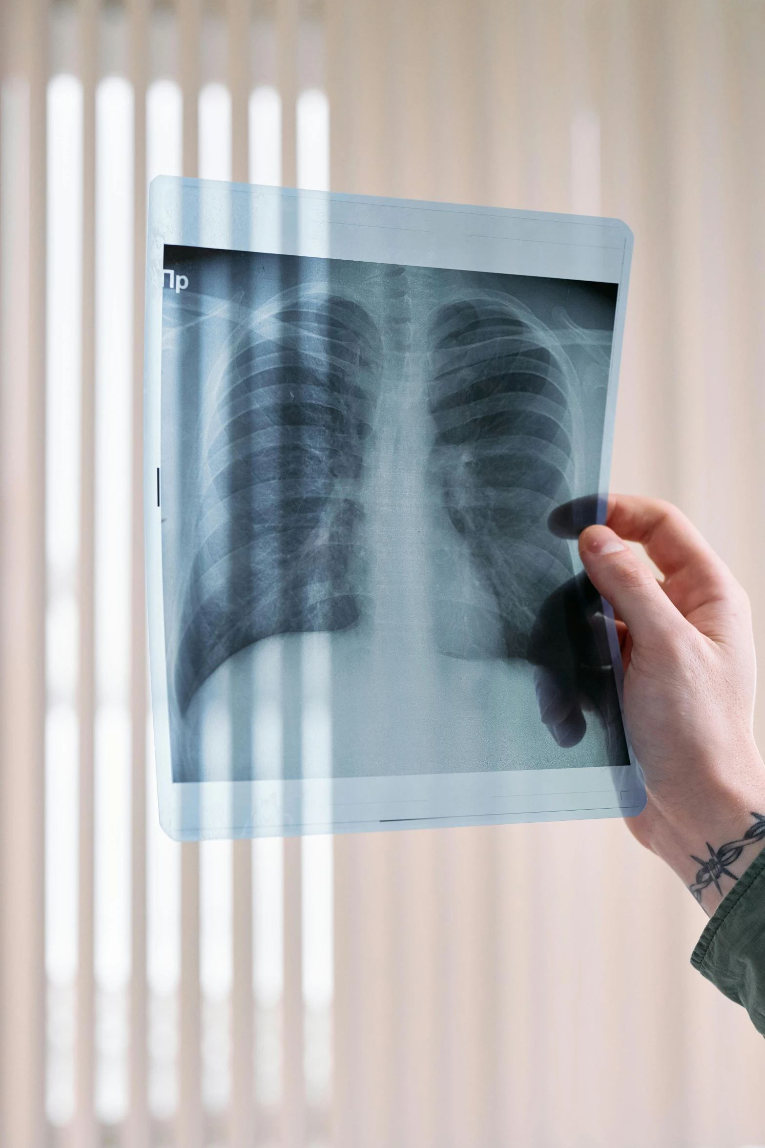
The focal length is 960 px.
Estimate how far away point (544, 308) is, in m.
0.466
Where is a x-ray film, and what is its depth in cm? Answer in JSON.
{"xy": [380, 512], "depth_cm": 45.6}
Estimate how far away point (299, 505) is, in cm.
45.2
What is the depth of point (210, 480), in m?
0.437
